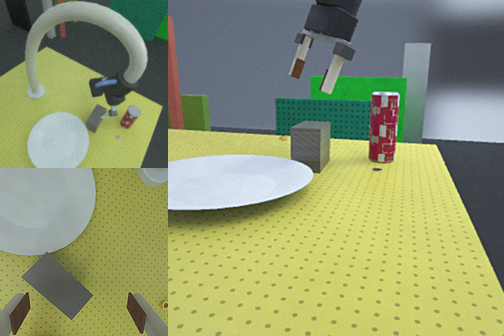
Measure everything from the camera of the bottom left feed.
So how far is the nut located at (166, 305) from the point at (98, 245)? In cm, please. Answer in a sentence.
The distance from the nut located at (166, 305) to the point at (98, 245) is 23.1 centimetres.
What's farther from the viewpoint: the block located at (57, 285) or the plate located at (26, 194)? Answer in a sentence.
Of the block located at (57, 285) and the plate located at (26, 194), the one with the larger depth is the plate.
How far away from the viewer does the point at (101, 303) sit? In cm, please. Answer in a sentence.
The point at (101, 303) lies at roughly 29.2 centimetres from the camera.
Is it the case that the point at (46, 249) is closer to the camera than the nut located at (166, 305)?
Yes
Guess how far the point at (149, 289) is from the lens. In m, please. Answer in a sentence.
The point at (149, 289) has a depth from the camera of 0.325 metres.
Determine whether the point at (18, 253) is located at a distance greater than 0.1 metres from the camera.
Yes
